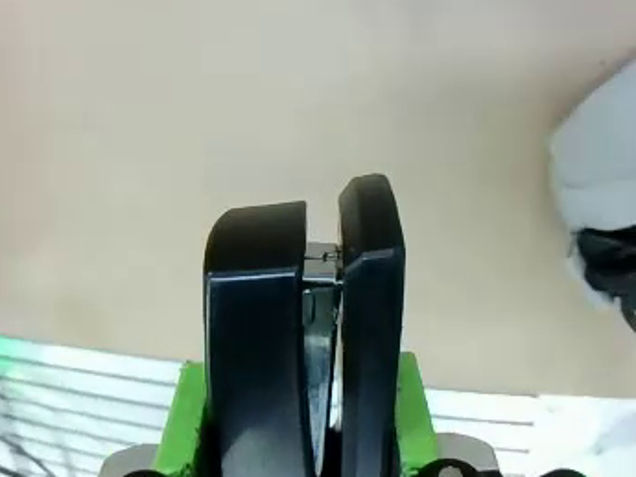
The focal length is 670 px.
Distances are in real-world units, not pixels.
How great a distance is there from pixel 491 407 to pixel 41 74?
416 millimetres

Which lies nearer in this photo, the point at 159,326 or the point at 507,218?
the point at 507,218

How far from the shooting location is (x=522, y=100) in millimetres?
289

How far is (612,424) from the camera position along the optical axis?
1.596 feet

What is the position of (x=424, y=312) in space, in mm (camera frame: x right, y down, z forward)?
(56, 38, 347)

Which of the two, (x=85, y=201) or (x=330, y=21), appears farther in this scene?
(x=85, y=201)

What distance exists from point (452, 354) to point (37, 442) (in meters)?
0.574

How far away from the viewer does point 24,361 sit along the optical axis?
668 millimetres

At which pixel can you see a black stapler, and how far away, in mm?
(279, 369), 114 mm

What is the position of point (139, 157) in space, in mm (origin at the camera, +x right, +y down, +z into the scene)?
(-97, -44, 355)

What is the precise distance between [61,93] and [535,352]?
0.966 feet

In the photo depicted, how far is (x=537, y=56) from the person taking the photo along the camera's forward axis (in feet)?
0.915

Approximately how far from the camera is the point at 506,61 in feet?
0.932

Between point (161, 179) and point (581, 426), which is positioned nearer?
point (161, 179)

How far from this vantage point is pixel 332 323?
11.6 centimetres

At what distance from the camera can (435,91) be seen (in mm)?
299

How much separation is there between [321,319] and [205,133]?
0.240 m

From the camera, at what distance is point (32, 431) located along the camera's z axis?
714 mm
